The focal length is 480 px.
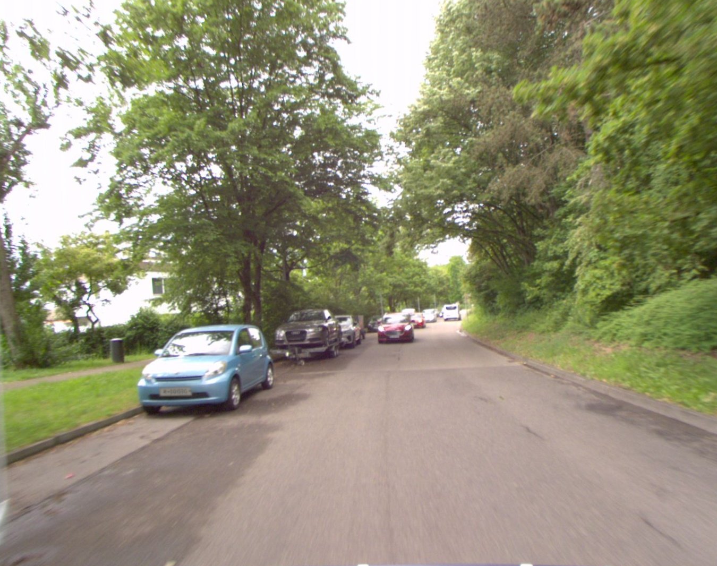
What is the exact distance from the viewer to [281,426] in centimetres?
746

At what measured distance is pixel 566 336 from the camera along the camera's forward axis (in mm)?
14986

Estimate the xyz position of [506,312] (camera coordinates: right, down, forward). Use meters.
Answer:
(7.64, 1.59, 25.00)

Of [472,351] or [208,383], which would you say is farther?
[472,351]

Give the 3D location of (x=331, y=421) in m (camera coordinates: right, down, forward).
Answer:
(-0.45, 2.25, 7.68)

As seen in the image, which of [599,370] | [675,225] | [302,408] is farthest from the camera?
[599,370]

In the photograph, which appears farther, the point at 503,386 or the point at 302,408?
the point at 503,386

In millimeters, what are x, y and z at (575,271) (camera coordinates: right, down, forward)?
(7459, -365, 16730)

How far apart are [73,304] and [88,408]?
2063 cm

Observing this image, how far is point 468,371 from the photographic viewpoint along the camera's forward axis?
527 inches

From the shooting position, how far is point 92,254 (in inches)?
1007

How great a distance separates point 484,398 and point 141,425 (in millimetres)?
6267

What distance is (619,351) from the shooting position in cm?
1096

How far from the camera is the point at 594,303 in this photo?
1226cm

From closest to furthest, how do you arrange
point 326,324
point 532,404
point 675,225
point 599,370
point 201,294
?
point 675,225, point 532,404, point 599,370, point 326,324, point 201,294

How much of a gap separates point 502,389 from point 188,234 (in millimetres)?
9250

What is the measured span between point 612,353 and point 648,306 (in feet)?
5.13

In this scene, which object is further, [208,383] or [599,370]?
[599,370]

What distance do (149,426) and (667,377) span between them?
28.9 feet

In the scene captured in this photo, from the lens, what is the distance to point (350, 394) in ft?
33.3

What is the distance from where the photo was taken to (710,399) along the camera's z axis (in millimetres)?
6616

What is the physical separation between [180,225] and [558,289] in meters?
12.5

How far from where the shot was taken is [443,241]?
103 ft
